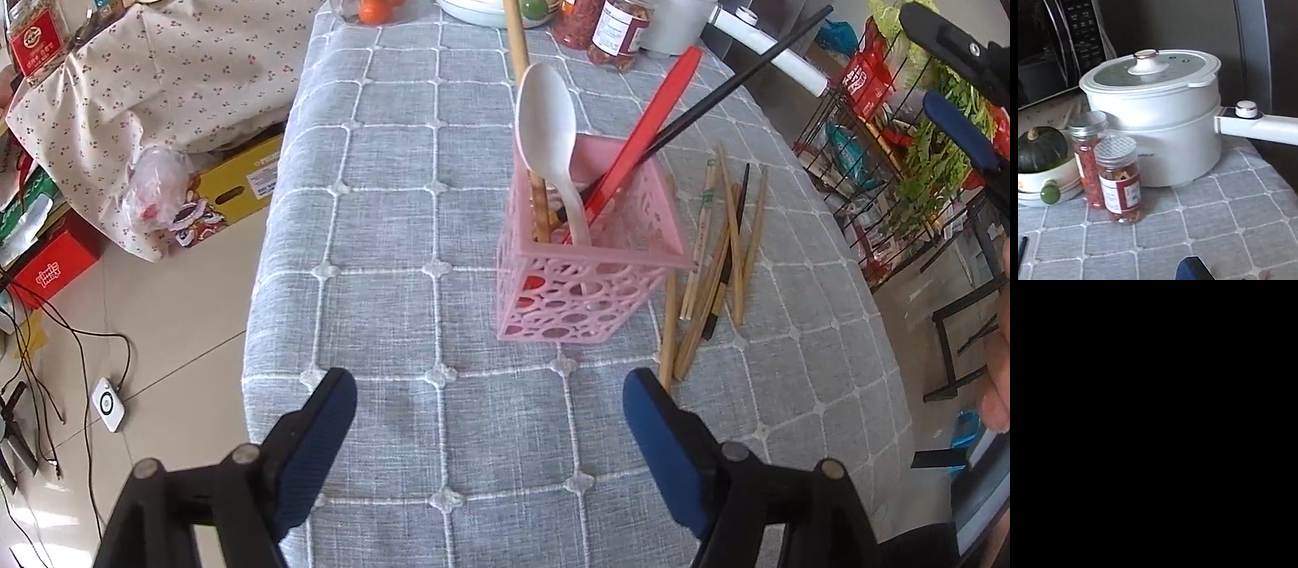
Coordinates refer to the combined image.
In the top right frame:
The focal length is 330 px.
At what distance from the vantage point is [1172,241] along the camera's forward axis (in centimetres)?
42.8

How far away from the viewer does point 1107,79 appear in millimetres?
518

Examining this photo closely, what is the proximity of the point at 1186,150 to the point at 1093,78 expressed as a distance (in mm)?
194

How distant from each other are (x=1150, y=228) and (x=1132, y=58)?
0.322m

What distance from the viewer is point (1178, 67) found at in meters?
0.522

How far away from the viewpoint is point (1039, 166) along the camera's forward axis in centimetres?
50.4

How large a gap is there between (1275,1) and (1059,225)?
575 millimetres

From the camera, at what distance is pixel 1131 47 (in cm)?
95.7

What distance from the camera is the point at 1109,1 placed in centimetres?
93.2

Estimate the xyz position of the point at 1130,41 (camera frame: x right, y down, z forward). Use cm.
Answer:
(-7.1, -29.4, 94.5)

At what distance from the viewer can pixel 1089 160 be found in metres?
0.460

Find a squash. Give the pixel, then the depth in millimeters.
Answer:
(1040,163), 506 millimeters

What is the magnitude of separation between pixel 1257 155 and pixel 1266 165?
0.032 metres

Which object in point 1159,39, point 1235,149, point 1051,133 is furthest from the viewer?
point 1159,39

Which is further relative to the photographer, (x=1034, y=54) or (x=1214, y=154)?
(x=1034, y=54)

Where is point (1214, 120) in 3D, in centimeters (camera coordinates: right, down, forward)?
(8.9, -3.1, 50.8)

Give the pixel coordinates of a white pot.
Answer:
(1156, 120)

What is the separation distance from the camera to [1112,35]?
997 millimetres

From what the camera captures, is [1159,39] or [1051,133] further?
[1159,39]
